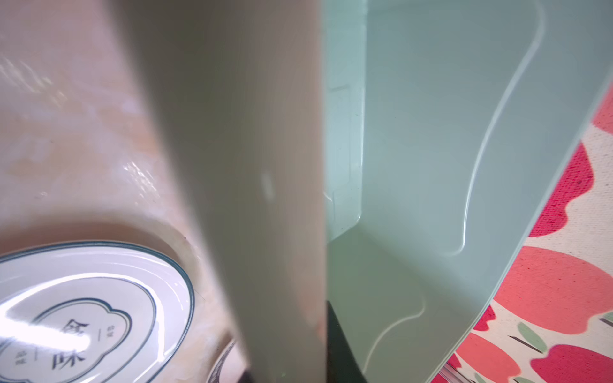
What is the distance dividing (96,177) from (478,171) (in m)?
0.333

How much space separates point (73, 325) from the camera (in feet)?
0.559

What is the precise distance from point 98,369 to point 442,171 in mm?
384

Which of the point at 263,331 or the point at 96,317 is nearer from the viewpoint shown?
the point at 96,317

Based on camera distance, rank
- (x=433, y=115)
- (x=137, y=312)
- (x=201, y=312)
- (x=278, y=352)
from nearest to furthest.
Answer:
(x=278, y=352) → (x=137, y=312) → (x=433, y=115) → (x=201, y=312)

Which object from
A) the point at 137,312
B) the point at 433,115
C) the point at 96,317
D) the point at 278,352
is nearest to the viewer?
the point at 278,352

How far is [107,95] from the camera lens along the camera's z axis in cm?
14.6

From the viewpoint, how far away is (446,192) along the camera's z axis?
0.789 feet

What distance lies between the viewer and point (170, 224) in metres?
0.199

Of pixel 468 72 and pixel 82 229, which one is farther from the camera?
pixel 468 72

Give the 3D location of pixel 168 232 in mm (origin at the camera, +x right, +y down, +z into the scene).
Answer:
(-125, 39, 201)

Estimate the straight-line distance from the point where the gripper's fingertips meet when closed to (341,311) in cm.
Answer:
17.3

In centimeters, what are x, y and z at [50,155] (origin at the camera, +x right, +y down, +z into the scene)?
(-16.2, -1.9, 13.8)

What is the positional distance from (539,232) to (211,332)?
44.3cm

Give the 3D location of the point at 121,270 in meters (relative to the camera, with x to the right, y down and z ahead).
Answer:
(-0.148, 0.063, 0.175)

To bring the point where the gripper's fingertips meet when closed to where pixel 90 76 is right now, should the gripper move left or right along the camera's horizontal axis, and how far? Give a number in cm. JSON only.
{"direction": "left", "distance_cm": 13.7}

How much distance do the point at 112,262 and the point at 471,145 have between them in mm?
335

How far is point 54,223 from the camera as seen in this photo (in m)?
0.149

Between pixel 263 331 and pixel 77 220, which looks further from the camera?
pixel 263 331

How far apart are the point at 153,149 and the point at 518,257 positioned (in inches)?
19.04

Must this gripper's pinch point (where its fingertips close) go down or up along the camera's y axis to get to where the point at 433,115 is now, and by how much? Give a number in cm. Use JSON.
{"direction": "up", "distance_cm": 12.3}

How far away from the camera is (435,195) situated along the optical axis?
0.815 feet

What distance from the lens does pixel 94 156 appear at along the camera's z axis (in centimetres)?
15.1

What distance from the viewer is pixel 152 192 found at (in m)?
0.182

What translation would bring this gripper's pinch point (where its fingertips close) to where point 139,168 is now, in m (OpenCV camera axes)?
(-0.130, -0.065, 0.075)

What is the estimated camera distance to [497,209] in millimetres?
213

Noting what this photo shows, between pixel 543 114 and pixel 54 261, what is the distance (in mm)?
381
